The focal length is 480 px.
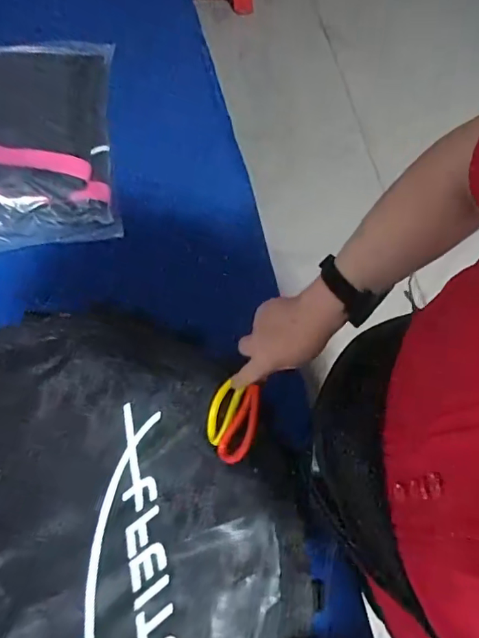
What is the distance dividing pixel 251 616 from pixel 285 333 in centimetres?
35.7

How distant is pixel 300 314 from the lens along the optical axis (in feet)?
1.843

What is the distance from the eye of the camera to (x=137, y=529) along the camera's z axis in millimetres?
662

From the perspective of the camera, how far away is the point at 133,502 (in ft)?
2.220

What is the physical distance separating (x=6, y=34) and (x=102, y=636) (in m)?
1.048

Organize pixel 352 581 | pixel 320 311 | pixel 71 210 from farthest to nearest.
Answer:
pixel 71 210
pixel 352 581
pixel 320 311

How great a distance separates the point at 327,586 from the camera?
621 millimetres

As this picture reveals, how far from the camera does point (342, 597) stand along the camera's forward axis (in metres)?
0.614

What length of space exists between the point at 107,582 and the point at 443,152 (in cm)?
63.3

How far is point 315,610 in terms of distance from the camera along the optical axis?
0.618 m

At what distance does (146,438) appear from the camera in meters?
0.715

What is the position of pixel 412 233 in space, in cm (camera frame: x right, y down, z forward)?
(17.9, -9.0, 47.1)

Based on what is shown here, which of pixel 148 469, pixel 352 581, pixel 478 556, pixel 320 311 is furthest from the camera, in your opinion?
pixel 148 469

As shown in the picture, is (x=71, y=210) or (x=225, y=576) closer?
(x=225, y=576)

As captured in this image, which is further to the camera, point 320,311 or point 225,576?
point 225,576

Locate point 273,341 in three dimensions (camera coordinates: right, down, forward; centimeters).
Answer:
(4.6, 2.4, 58.0)

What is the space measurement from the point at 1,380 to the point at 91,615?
0.348 metres

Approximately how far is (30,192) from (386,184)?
1.943 meters

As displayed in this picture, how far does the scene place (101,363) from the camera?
0.760m

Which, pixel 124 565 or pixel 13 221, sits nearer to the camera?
pixel 124 565

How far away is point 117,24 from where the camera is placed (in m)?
1.000

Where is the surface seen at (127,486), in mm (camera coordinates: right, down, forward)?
(-146, 222, 687)

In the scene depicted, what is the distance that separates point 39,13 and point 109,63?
16.6cm
